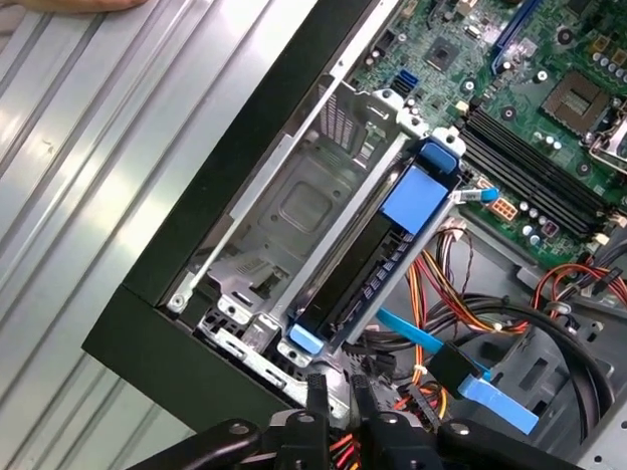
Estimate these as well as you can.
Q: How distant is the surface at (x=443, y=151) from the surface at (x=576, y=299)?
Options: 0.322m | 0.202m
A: 0.202m
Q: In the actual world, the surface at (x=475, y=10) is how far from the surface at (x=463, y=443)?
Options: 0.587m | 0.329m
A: 0.329m
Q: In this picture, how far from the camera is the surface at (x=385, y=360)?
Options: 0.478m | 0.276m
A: 0.276m
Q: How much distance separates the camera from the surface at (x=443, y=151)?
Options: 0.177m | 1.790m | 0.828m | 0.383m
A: 0.177m
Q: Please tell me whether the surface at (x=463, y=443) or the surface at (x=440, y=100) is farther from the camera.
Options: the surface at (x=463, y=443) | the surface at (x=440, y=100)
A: the surface at (x=440, y=100)
